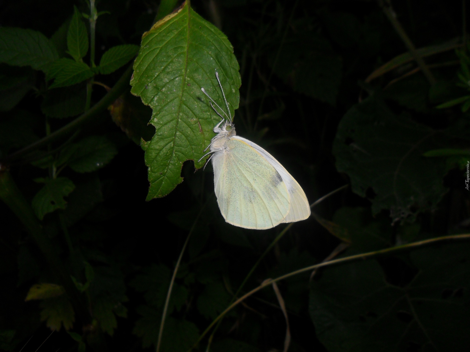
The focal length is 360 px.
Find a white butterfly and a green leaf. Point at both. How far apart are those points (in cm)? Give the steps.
White butterfly: at (252, 180), depth ≈ 11.8 cm
Green leaf: at (390, 159), depth ≈ 13.0 cm
Gap across the image ≈ 5.1 cm
Depth gap = 13.0 − 11.8 = 1.2 cm
Total distance = √(gap across the image² + depth gap²) = √(5.1² + 1.2²) = 5.2 cm
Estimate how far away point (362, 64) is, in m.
0.165
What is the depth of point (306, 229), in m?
0.163
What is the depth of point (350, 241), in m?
0.142
